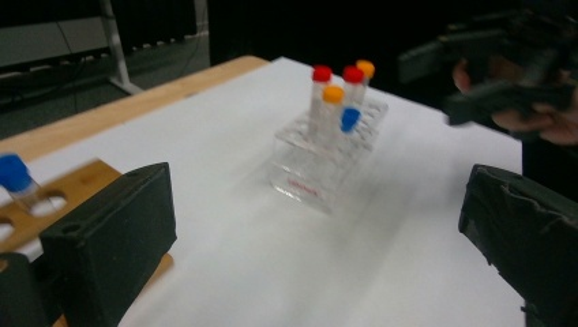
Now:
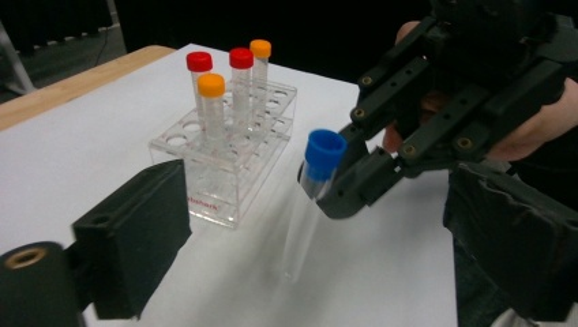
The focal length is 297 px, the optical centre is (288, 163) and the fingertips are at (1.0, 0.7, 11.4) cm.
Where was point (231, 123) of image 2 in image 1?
[336, 127]
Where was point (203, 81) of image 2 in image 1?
[327, 89]
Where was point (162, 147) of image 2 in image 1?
[285, 139]
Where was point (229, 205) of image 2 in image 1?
[328, 192]
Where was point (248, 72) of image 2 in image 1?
[355, 87]
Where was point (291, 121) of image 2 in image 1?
[376, 134]
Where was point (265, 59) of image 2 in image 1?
[366, 77]
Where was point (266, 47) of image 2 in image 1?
[368, 66]
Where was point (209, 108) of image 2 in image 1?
[322, 112]
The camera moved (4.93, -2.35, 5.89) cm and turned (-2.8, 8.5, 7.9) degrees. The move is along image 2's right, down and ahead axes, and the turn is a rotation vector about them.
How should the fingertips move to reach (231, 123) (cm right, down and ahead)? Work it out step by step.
Same point in image 1: (336, 127)
Lens distortion: small
Without the rotation = (336, 127) rotated by (2.8, -8.5, -7.9) degrees = (285, 109)
Shift in x = 285 - 231 = 54 px
Pixels from centre = 285 - 288 = -3 px
Depth = (focal length * move right - pixels from centre * move ahead) / shift = (297 * 4.93 - (-3) * 5.89) / 54 = (1464.21 - (-17.67)) / 54 = 1481.88 / 54 = 27.4 cm
Right of the camera = (x - centre x) * depth / focal length = (231 - 288) * 27.4 / 297 = -5.3 cm
Down from the camera = (y - centre y) * depth / focal length = (123 - 163) * 27.4 / 297 = -3.7 cm
Offset = (right, down, depth) - fingertips = (-5.3, -3.7, 27.4) - (1.0, 0.7, 11.4) = (-6.3, -4.4, 16.0) cm
Would the fingertips close on that exact spot? no
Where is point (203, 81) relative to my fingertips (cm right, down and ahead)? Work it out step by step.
Same point in image 1: (327, 89)
Lens distortion: small
Without the rotation = (327, 89) rotated by (2.8, -8.5, -7.9) degrees = (271, 72)
Shift in x = 271 - 203 = 68 px
Pixels from centre = 271 - 288 = -17 px
Depth = (focal length * move right - pixels from centre * move ahead) / shift = (297 * 4.93 - (-17) * 5.89) / 68 = (1464.21 - (-100.13)) / 68 = 1564.34 / 68 = 23.0 cm
Right of the camera = (x - centre x) * depth / focal length = (203 - 288) * 23.0 / 297 = -6.6 cm
Down from the camera = (y - centre y) * depth / focal length = (81 - 163) * 23.0 / 297 = -6.4 cm
Offset = (right, down, depth) - fingertips = (-6.6, -6.4, 23.0) - (1.0, 0.7, 11.4) = (-7.6, -7.1, 11.6) cm
Would the fingertips close on that exact spot? no
